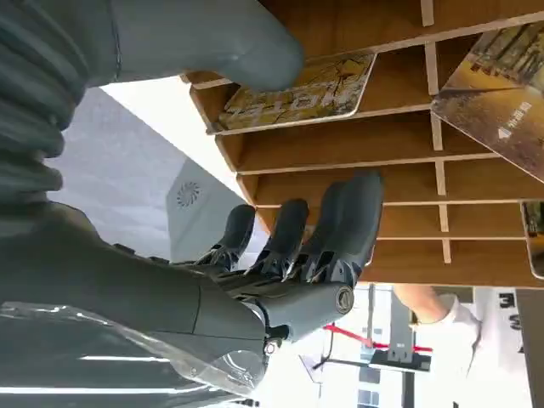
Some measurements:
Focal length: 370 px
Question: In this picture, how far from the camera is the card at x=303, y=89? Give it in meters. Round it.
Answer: 0.13

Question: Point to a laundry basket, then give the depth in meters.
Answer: Laundry basket not found

